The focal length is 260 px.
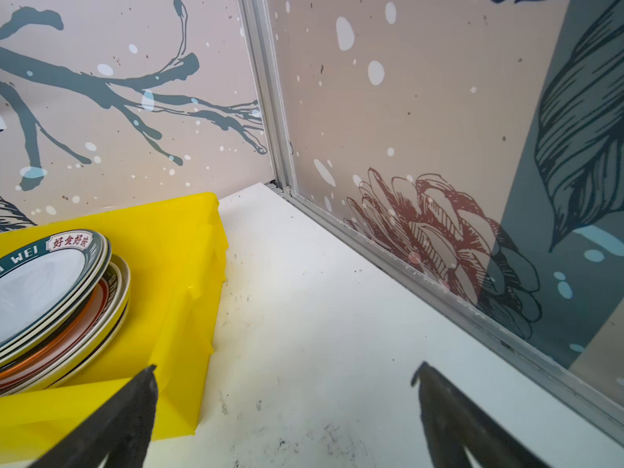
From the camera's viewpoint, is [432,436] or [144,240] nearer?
[432,436]

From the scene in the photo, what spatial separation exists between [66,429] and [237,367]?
0.424 ft

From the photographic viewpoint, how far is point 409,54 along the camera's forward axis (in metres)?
0.26

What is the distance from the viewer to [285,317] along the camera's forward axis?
29.5cm

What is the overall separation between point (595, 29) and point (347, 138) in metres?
0.24

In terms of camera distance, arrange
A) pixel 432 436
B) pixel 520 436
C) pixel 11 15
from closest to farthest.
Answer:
pixel 432 436 → pixel 520 436 → pixel 11 15

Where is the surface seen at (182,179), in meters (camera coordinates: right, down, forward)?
(-0.256, -0.100, 0.496)

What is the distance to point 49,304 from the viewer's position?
0.25 meters

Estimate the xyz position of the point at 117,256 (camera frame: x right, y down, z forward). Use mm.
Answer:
(-260, 28, 329)

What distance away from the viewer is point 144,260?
366 mm

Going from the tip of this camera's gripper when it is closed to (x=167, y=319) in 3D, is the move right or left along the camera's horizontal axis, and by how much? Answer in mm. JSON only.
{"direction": "left", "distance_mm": 96}

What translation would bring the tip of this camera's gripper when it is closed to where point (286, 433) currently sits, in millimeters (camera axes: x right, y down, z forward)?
(-12, 99, 116)

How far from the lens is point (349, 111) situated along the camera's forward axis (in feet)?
1.17

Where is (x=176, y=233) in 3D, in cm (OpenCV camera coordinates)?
(-19.1, -0.1, 35.2)

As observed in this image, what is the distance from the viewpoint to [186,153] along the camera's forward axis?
480 millimetres

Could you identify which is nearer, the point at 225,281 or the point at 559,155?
the point at 559,155

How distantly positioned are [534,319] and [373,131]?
250 mm

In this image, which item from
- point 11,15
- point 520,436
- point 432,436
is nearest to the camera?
point 432,436

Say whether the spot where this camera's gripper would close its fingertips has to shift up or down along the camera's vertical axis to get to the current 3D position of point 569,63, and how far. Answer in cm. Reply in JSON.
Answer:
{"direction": "up", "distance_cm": 15.0}

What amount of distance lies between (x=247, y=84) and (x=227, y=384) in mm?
472

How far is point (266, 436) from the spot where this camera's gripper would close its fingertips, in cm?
15.6

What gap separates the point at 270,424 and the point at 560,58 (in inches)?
12.55

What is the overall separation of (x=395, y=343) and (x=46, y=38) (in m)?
0.56

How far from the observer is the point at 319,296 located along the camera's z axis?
0.31m

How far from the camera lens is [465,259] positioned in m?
0.32

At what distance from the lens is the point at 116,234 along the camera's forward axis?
34.3 cm

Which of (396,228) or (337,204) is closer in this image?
(396,228)
